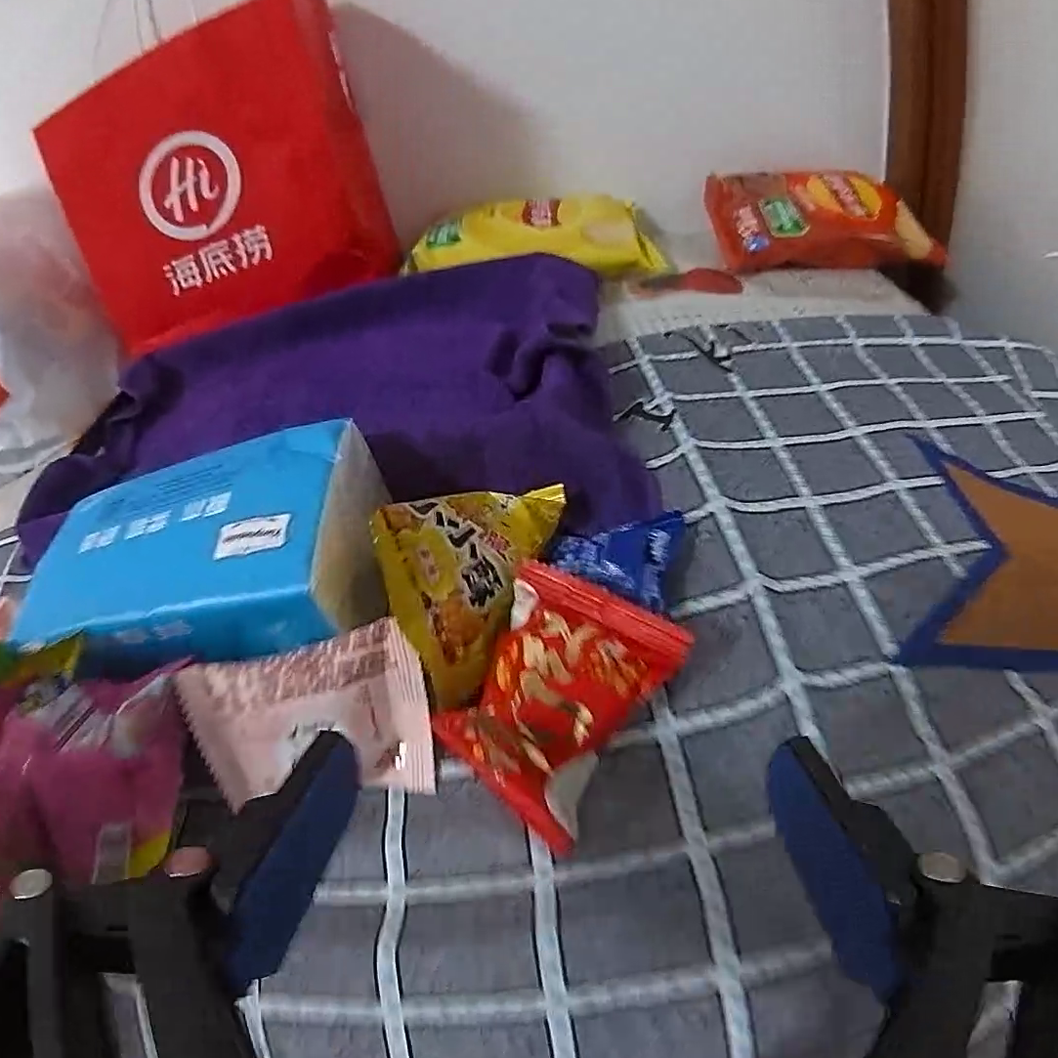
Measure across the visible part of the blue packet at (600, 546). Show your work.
True span ≈ 3.9 cm
Opposite edges: (561, 537), (671, 563)
Span in pixels = √((671 − 561)² + (563 − 537)²) = 113 px
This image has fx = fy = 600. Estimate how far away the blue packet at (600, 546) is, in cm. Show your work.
Distance = focal length × true span ÷ span in pixels = 600 × 3.9 ÷ 113 = 20.7 cm
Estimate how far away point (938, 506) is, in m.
0.21
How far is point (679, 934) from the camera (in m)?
0.13
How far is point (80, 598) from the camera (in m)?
0.17
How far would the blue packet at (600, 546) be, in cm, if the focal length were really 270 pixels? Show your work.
Distance = focal length × true span ÷ span in pixels = 270 × 3.9 ÷ 113 = 9.3 cm
